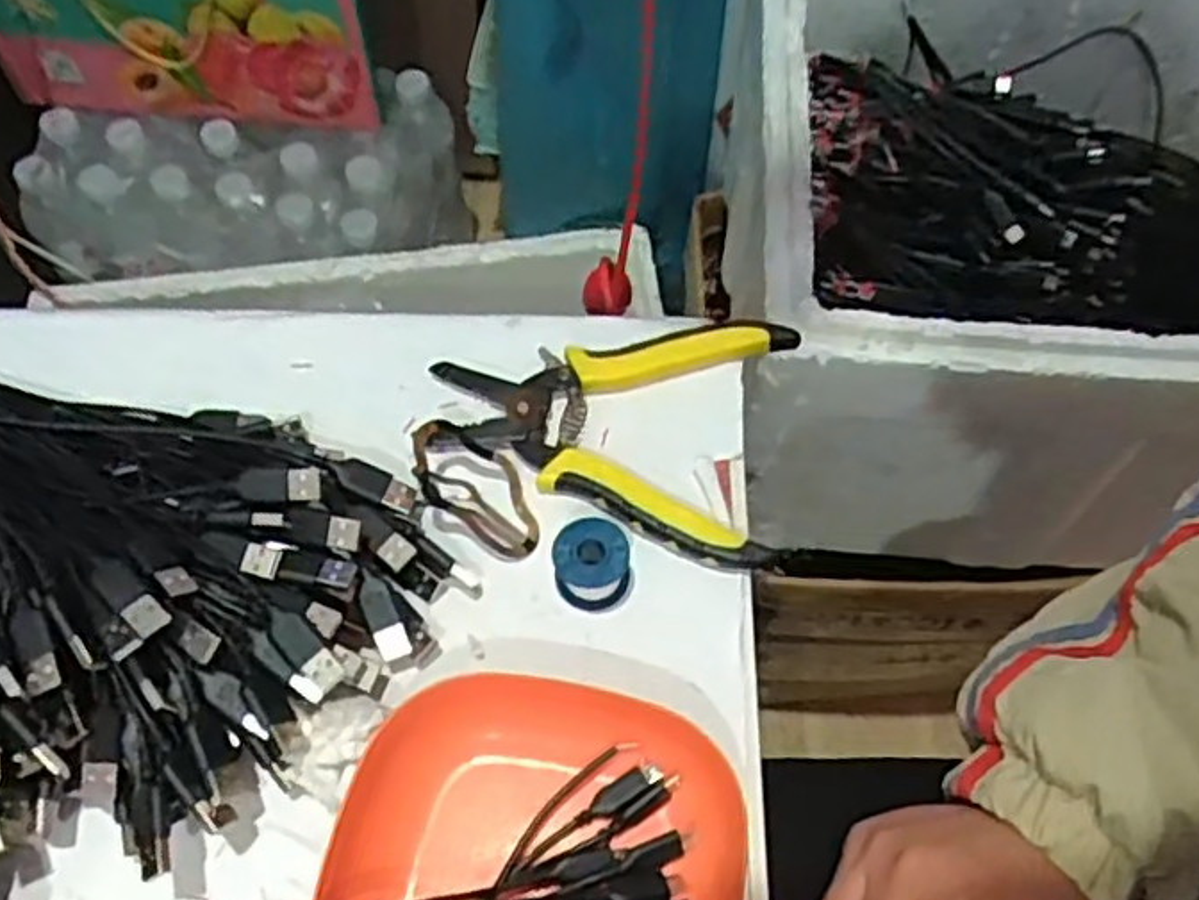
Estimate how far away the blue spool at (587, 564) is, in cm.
41.9
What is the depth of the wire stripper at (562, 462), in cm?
45.0
